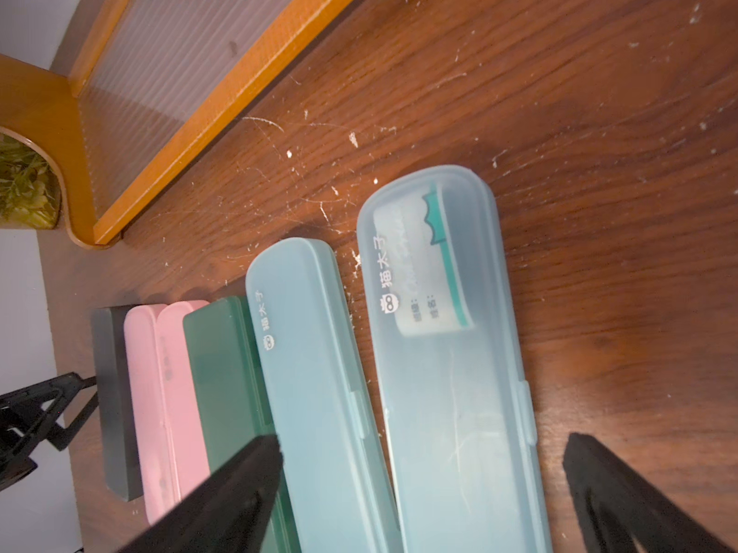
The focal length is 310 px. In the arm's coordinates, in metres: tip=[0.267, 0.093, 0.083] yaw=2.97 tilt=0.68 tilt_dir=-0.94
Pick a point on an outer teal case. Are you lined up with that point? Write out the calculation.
Outer teal case: pixel (452, 359)
Where the gripper would land if it went straight down: (470, 394)
Error right in the picture ≈ -0.009 m
Error up in the picture ≈ 0.015 m
Picture right, in the arm's axes = (cos(yaw), sin(yaw)) = (cos(2.97), sin(2.97)) = (-0.985, 0.171)
Picture up, in the arm's axes = (-sin(yaw), cos(yaw)) = (-0.171, -0.985)
Move = error right × picture right + error up × picture up = -0.009 × (-0.985, 0.171) + 0.015 × (-0.171, -0.985) = (0.006, -0.016) m
Goal = tip + move = (0.267, 0.093) + (0.006, -0.016) = (0.273, 0.077) m
Length of the move = √(0.006² + (-0.016)²) = 0.017 m
Lined up (within 0.02 m)? 0.017 < 0.02, so yes
